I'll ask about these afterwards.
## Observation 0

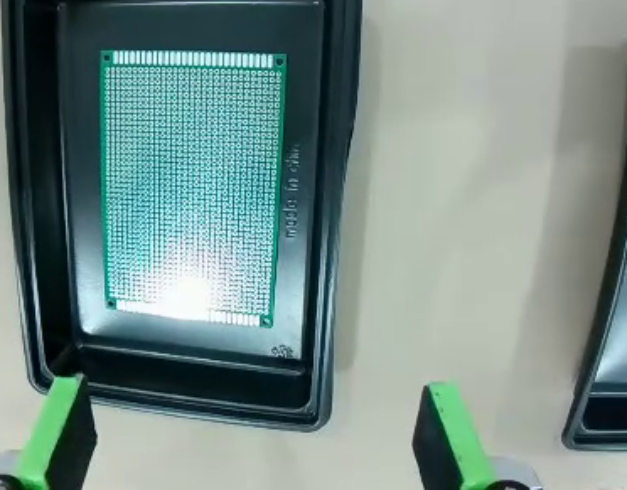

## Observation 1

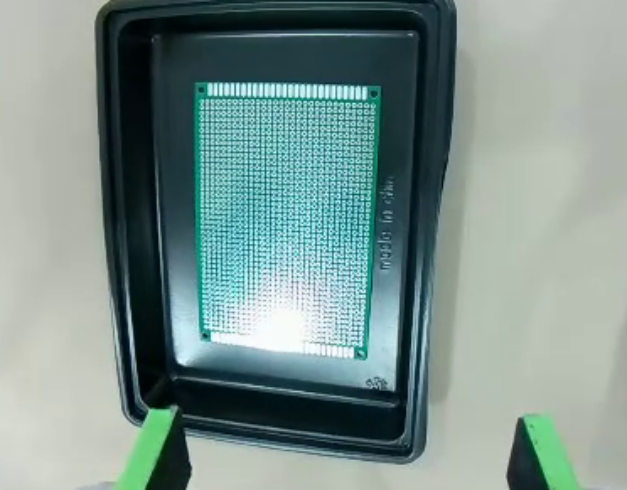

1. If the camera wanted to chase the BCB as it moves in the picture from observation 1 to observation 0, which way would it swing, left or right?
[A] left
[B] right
A
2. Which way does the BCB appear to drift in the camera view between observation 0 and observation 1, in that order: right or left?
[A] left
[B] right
B
